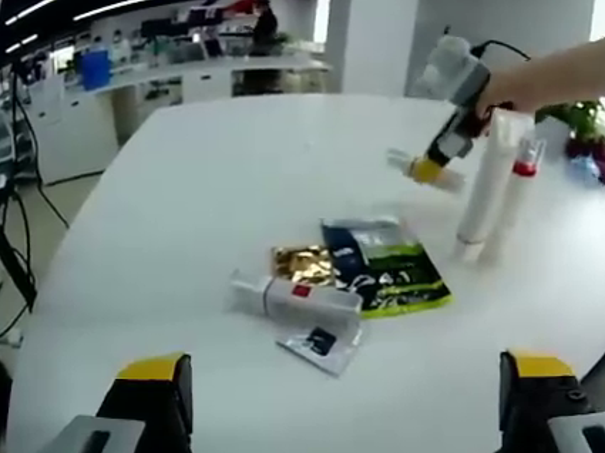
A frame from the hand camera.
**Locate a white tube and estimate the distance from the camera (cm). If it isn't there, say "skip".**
[286, 297], 25.4 centimetres

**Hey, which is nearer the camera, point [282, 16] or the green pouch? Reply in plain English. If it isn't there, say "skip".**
In the comparison between point [282, 16] and the green pouch, the closer to the camera is the green pouch.

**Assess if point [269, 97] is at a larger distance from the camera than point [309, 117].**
yes

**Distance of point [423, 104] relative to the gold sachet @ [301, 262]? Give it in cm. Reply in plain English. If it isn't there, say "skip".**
The actual distance between the gold sachet @ [301, 262] and point [423, 104] is close to 103.8 centimetres.

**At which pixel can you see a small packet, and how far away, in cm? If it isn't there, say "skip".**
[316, 342], 24.5 centimetres

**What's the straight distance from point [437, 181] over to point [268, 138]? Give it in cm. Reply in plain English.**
The direct distance between point [437, 181] and point [268, 138] works out to 40.5 centimetres.

